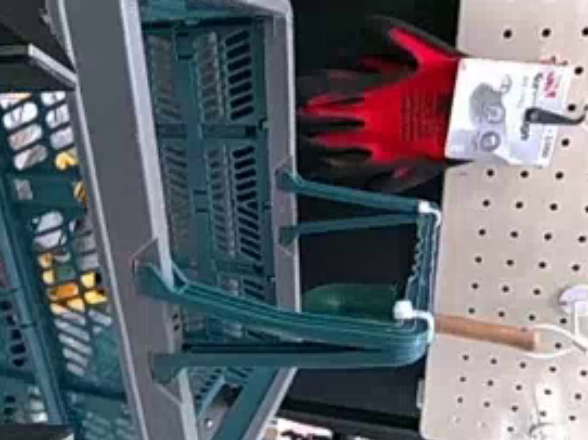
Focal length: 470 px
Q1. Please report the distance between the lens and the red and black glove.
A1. 38.2 cm.

